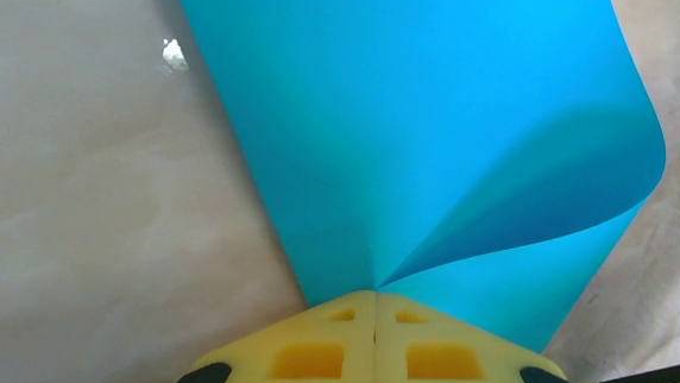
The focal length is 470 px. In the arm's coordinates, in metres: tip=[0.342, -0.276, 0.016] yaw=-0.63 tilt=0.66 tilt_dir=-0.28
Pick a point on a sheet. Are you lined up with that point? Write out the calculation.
Sheet: pixel (404, 69)
Going straight down, the gripper lands at: (368, 308)
Error right in the image ~ 0.008 m
Error up in the image ~ 0.048 m
Image right, in the arm's axes = (cos(yaw), sin(yaw)) = (cos(-0.63), sin(-0.63)) = (0.808, -0.589)
Image up, in the arm's axes = (-sin(yaw), cos(yaw)) = (0.589, 0.808)
Move = error right * image right + error up * image up = 0.008 * (0.808, -0.589) + 0.048 * (0.589, 0.808) = (0.035, 0.034) m
New position = tip + move = (0.342, -0.276) + (0.035, 0.034) = (0.377, -0.242) m
Distance to move = sqrt(0.035**2 + 0.034**2) = 0.049 m
Lined up (within 0.02 m)? 0.049 >= 0.02, so no
